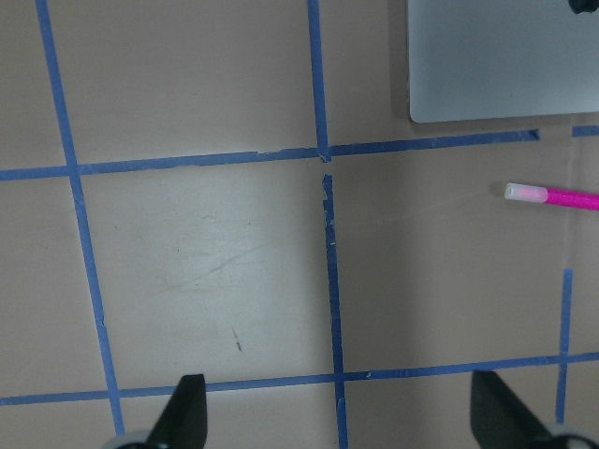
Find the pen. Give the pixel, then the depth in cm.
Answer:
(552,195), 41.6 cm

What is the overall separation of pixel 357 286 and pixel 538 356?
21.2 cm

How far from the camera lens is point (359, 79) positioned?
40.2cm

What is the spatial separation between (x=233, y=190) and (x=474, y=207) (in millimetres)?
237

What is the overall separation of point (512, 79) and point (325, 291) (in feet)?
0.876

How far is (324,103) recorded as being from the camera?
0.406 m

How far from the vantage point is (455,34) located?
0.388 meters

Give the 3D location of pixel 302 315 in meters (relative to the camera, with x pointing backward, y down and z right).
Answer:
(-0.451, 0.093, 0.001)

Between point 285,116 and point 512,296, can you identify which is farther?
point 512,296

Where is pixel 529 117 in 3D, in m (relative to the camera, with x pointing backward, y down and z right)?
(-0.412, -0.104, 0.216)

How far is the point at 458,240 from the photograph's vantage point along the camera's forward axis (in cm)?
43.6

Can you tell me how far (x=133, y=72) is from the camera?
1.305 ft

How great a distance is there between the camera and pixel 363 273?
0.442 meters

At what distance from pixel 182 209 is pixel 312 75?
178mm

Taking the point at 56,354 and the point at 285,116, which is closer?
the point at 285,116

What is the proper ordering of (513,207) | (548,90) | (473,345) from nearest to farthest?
(548,90) → (513,207) → (473,345)

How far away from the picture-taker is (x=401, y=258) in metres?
0.439

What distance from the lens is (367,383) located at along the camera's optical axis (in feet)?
1.538
